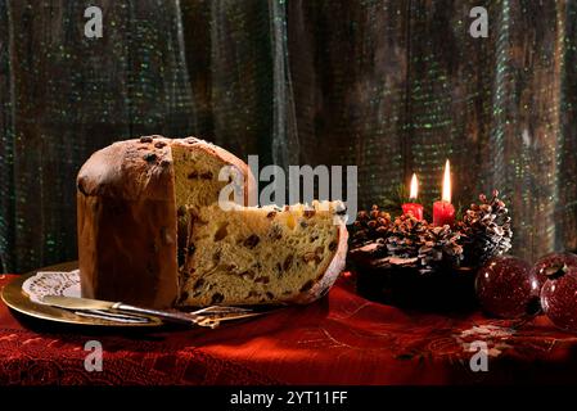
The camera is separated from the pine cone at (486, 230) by 41 inches.
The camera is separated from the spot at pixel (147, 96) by 52 inches.
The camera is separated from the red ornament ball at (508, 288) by 38 inches.
